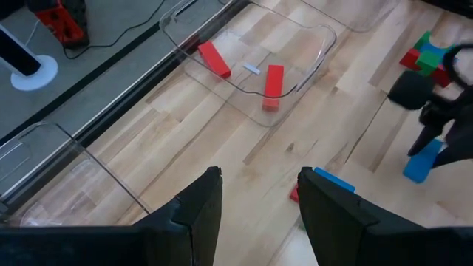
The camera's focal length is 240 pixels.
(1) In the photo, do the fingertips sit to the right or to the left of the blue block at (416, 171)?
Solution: left
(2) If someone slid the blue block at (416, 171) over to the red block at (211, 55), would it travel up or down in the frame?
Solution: up
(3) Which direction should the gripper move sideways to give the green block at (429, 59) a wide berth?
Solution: left
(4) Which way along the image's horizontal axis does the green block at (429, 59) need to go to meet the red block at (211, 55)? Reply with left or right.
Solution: left
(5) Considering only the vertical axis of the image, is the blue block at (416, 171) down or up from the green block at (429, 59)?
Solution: down
